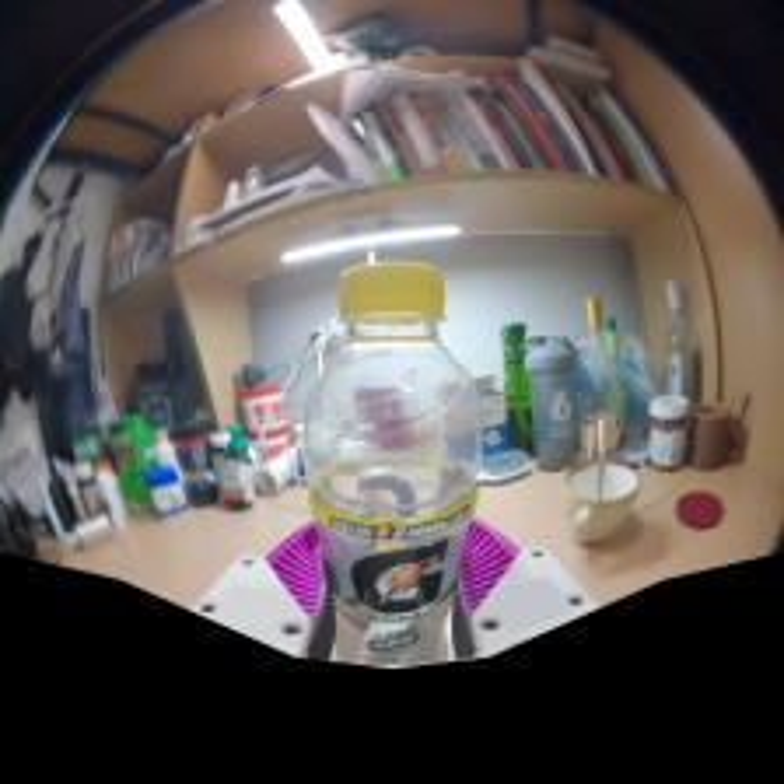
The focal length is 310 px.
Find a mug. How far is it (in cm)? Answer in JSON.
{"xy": [593, 519], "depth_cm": 23.2}
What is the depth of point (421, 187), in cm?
36.6
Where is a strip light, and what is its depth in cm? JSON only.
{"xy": [425, 232], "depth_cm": 46.4}
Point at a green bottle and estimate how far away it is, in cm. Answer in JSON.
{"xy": [516, 379], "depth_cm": 54.3}
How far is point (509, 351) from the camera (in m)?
0.547
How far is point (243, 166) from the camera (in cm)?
59.0
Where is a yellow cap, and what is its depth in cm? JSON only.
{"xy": [390, 288], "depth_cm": 8.4}
